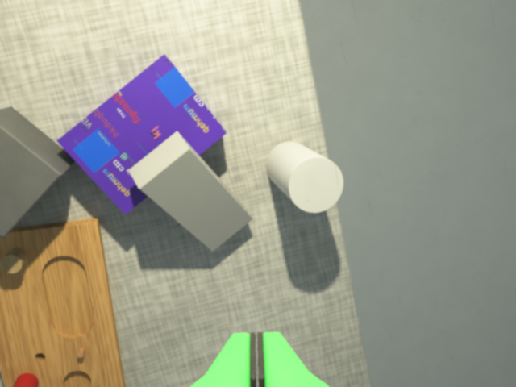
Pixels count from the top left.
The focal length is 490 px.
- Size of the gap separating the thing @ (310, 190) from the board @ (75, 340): 14.2 cm
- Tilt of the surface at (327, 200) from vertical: 90°
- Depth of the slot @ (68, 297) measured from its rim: 0.5 cm
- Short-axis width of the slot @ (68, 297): 3.4 cm
